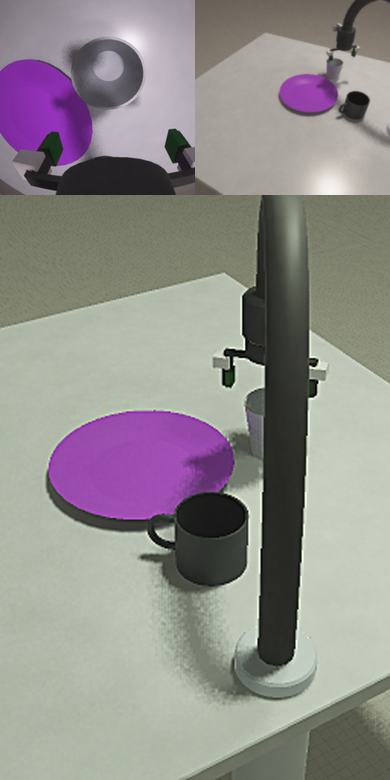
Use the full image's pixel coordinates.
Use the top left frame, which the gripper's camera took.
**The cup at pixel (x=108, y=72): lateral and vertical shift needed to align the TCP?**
left: 0.007 m / up: 0.042 m

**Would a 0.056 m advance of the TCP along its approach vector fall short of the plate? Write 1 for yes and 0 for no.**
1

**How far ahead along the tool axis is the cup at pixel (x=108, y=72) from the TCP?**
0.130 m

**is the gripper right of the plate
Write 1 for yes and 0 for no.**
1

